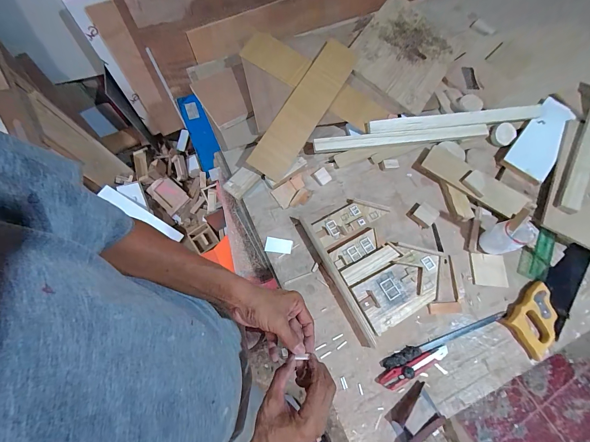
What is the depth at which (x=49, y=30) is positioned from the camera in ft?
3.914

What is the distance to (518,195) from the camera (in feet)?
2.419

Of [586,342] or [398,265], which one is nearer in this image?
[398,265]

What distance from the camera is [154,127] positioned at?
5.179ft

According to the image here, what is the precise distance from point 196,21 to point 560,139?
1.412m

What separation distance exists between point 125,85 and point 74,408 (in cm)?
157.7

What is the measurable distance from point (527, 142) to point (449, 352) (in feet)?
2.073

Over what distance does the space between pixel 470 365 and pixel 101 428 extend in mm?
684

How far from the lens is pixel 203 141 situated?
1.417 m

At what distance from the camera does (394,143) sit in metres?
0.758

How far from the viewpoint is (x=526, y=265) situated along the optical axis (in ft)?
2.229

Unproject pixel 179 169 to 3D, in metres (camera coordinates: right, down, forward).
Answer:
(-0.652, -0.290, 1.542)

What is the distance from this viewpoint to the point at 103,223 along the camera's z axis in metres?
0.308

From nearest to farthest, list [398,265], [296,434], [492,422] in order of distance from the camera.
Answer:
[296,434]
[398,265]
[492,422]

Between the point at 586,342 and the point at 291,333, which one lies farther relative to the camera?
the point at 586,342

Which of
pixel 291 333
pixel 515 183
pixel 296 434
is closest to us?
pixel 296 434

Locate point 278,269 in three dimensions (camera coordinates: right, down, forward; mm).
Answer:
(-39, 118, 662)

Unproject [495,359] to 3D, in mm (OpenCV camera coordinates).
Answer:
(444, 307, 606)

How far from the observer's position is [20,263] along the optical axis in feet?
0.598

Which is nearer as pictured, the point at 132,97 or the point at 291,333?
the point at 291,333

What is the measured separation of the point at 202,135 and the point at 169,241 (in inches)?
44.69

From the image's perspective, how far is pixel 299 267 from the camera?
2.163 ft

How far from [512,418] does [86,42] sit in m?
2.406
